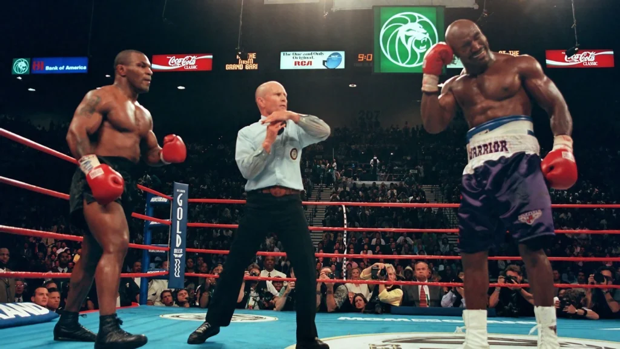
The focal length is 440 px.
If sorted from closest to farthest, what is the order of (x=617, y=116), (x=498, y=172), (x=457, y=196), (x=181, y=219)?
(x=498, y=172), (x=181, y=219), (x=457, y=196), (x=617, y=116)

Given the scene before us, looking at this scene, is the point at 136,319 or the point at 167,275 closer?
the point at 136,319

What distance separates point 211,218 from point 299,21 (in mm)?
5362

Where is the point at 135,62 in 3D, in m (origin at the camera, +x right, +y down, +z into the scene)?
(-0.85, -0.55, 2.15)

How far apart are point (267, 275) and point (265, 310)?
0.87 metres

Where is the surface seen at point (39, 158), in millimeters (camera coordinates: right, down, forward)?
(-6837, -405, 11086)

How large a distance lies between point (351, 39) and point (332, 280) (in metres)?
8.40

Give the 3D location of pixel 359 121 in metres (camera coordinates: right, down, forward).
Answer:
(1.54, -1.63, 13.52)

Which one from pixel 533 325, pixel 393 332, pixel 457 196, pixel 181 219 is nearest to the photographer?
pixel 393 332

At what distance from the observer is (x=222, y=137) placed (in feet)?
44.3

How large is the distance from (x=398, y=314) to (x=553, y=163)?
8.23 ft

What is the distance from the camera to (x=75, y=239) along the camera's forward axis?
9.01 feet

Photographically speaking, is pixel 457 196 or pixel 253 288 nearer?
pixel 253 288

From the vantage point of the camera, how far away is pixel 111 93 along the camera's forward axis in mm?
2057

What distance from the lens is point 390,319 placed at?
3352mm

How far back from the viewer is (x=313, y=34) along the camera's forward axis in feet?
36.3

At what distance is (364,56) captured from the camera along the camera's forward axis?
10391mm

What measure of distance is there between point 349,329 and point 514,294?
2.11 m

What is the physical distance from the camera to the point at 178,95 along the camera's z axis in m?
13.6

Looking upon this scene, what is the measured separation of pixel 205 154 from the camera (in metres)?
12.5

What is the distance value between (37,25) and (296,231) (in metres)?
12.6

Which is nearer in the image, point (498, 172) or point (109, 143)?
point (498, 172)

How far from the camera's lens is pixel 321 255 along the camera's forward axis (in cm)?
334
